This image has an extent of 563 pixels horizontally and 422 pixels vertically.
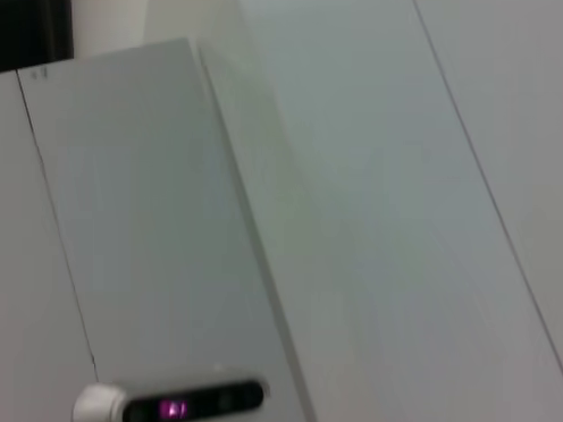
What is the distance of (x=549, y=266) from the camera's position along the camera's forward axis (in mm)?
496

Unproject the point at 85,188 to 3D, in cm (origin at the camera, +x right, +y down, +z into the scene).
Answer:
(-29.0, -3.3, 102.2)

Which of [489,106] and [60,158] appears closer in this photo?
[489,106]

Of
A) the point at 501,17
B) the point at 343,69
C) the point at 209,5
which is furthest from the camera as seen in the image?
the point at 209,5

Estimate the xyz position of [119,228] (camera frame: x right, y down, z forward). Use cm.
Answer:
(-23.8, 2.6, 101.6)

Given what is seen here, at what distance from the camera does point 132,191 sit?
3.392 feet

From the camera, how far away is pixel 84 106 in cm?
106.1

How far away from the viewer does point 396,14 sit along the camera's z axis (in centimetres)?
56.7

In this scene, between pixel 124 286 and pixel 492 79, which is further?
pixel 124 286

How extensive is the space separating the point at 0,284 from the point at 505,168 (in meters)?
0.731

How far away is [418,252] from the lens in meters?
0.644

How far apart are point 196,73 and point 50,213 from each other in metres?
0.320

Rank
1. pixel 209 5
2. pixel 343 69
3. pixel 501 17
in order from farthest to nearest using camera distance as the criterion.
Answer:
pixel 209 5 > pixel 343 69 > pixel 501 17

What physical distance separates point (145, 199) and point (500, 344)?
614 millimetres

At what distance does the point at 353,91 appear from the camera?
0.668 metres

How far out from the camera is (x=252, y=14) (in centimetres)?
85.3

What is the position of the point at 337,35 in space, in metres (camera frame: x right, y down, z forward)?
(0.054, -0.170, 0.666)

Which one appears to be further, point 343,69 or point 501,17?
point 343,69

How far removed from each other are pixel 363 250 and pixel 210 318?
1.154ft

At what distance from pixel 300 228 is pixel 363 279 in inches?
6.16

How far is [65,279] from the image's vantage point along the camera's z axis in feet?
3.225

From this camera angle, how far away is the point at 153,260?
101.3 cm

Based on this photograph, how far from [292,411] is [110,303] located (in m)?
0.306
